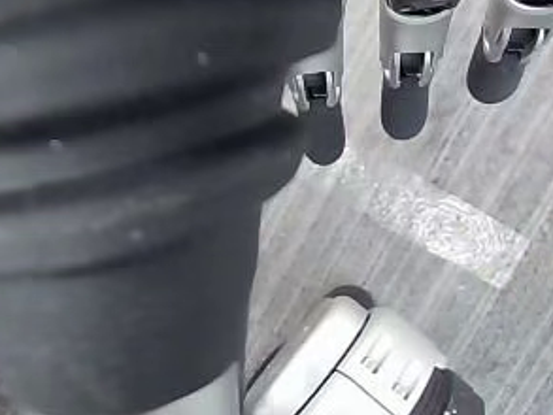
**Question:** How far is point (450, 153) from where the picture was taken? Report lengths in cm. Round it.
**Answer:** 60 centimeters

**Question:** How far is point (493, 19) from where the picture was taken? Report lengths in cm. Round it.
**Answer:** 16 centimeters

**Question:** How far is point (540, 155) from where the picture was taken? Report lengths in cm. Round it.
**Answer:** 59 centimeters

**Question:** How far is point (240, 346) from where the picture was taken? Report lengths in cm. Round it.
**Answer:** 7 centimeters

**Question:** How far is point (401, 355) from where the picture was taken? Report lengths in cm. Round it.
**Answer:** 25 centimeters

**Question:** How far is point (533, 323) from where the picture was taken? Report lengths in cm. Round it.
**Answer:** 58 centimeters

